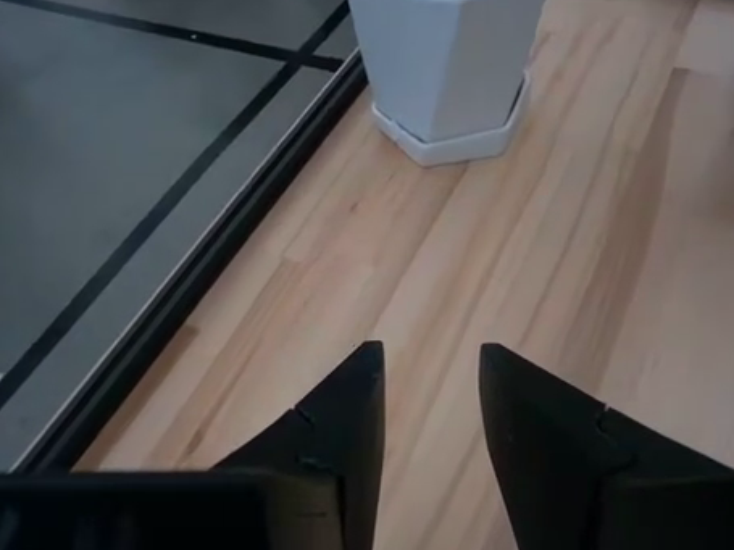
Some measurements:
> Looking at this photo, what's the depth of the table seen at column 428, row 413 in centimetres? Tell me briefly.
31.2 centimetres, roughly.
> How far back from the lens is the spot at column 321, row 228 in centimetres? Tell me briefly.
Somewhere near 40.9 centimetres.
> Guess how far the spot at column 358, row 165 is from the lens. Report lengths in centimetres. Tell me briefly.
About 44.1 centimetres from the camera.
